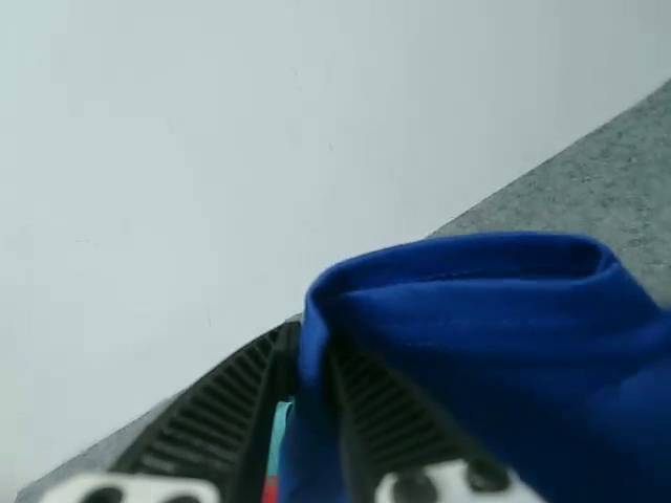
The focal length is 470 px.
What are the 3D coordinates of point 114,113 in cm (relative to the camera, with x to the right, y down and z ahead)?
(-17.5, -11.1, 37.8)

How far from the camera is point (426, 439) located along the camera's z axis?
0.086 m

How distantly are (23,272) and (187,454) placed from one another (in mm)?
434

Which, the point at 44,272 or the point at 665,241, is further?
the point at 44,272

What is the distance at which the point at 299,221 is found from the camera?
0.452 m

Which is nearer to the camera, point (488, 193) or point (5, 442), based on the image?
point (488, 193)

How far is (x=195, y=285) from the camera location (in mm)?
470

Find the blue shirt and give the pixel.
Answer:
[493, 326]

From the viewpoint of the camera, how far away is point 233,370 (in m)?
0.107

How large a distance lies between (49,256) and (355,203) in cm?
28.3

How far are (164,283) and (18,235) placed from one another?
5.03 inches

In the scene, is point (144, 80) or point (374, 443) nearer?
point (374, 443)

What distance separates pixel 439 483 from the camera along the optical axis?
0.236 ft

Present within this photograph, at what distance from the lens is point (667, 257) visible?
30.1cm

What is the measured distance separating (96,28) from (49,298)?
0.250 metres

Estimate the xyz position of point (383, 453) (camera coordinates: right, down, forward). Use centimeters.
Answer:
(0.8, 3.5, 8.3)

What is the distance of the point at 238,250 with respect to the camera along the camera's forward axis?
1.501 ft

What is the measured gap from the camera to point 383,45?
1.265ft
